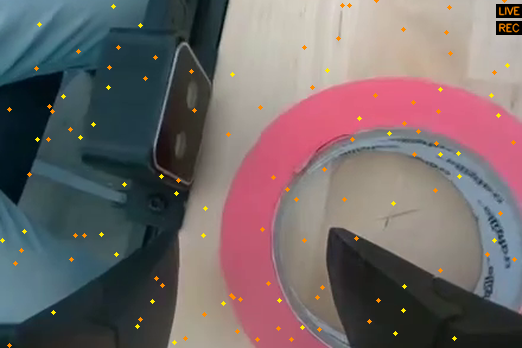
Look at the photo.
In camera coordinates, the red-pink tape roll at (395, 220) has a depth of 6 in.
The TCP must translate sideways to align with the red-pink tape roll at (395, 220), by 2 in right.
